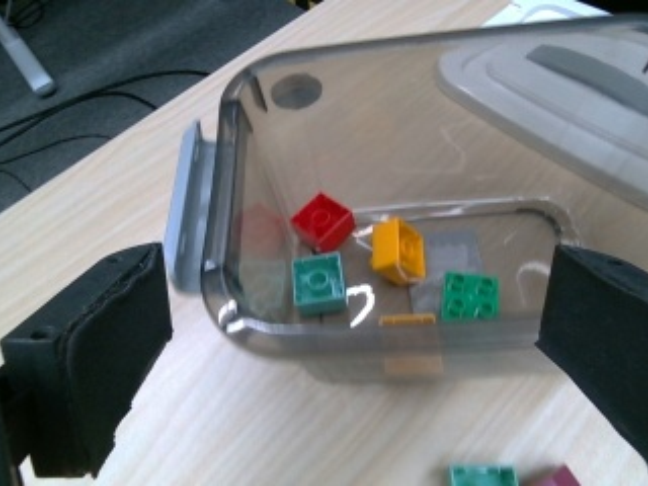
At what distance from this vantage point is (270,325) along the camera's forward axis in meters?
0.156

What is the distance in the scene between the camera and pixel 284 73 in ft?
0.758

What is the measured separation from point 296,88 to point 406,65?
0.060 m

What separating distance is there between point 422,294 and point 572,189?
14.4 cm

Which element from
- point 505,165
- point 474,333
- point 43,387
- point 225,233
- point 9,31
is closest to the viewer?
point 43,387

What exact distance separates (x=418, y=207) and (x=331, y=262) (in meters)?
0.088

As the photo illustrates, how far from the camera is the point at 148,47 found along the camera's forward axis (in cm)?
151.0

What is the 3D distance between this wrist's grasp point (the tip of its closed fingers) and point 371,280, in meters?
0.189

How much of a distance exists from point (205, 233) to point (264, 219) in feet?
0.198

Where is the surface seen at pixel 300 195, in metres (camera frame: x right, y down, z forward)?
(-0.016, -0.033, 0.306)

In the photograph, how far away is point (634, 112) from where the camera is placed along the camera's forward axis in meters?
0.253

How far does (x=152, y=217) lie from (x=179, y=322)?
0.096 meters

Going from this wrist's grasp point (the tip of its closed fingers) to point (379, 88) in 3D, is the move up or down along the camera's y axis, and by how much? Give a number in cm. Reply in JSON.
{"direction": "up", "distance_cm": 9.4}

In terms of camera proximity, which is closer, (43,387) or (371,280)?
(43,387)

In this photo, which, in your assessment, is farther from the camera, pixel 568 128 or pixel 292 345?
pixel 568 128

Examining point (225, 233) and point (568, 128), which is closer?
point (225, 233)

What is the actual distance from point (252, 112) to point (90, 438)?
19.1 cm

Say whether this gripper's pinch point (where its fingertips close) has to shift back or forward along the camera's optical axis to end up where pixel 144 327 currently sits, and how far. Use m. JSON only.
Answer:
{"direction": "back", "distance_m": 0.032}

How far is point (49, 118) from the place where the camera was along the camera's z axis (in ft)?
4.475

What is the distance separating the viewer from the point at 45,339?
6.0 centimetres

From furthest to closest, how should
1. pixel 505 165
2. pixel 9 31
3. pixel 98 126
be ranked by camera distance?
pixel 9 31 > pixel 98 126 > pixel 505 165

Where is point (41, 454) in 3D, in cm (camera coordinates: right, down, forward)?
(-4.2, 3.2, 6.4)

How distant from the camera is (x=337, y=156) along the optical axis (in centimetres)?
28.7

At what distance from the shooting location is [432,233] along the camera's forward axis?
314mm

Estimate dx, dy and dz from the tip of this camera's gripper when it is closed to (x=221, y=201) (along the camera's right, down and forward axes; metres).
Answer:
(-0.051, -0.025, 0.074)

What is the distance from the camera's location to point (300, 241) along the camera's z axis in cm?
31.3

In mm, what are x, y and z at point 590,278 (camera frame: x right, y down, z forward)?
(50, 7, 82)
